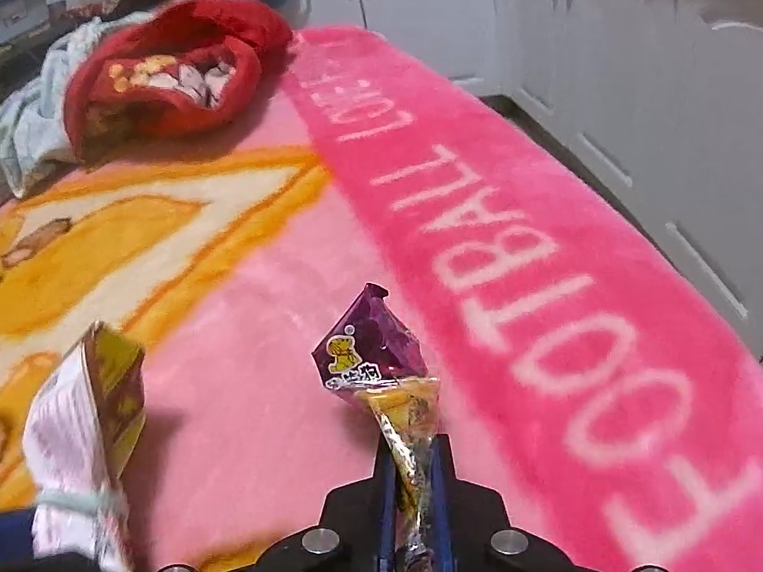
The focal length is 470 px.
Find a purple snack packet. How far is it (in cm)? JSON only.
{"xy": [371, 347], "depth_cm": 12.7}
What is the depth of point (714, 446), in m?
0.12
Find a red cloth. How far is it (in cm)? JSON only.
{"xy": [142, 82], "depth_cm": 26.9}
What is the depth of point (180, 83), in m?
0.27
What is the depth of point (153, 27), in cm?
29.1
